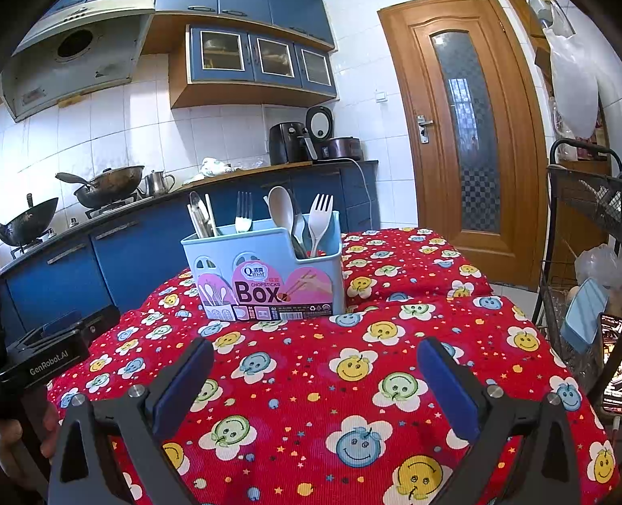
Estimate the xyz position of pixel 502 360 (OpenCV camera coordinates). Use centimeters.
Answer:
(15.5, 8.5, 14.0)

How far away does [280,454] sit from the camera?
11.3 cm

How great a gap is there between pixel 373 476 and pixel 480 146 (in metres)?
1.540

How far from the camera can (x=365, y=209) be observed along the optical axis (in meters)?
1.562

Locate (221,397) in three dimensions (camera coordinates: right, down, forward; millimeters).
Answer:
(-74, 117, 166)

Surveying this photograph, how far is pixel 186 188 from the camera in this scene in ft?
2.447

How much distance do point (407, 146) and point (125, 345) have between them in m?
1.649

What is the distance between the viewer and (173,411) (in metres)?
0.062

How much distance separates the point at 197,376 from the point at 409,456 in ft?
0.401

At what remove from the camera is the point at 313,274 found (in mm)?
259

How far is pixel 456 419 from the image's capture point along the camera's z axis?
6.0 centimetres

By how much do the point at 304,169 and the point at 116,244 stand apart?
0.877 metres

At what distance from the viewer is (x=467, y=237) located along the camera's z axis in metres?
1.300

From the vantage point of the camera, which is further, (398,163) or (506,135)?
(398,163)

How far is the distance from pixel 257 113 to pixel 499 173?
155.4 cm

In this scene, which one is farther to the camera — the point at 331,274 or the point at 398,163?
the point at 398,163

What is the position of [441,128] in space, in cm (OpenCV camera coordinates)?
(76.2, -74.8, 118.7)

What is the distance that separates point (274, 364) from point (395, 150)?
1591 millimetres

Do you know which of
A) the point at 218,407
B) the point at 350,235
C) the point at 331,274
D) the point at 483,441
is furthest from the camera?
the point at 350,235

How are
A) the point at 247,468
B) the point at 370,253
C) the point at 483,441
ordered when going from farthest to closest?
the point at 370,253 > the point at 247,468 > the point at 483,441

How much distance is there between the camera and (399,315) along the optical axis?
23.8 cm

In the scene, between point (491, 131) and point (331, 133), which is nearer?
point (491, 131)

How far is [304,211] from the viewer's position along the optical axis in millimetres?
1179
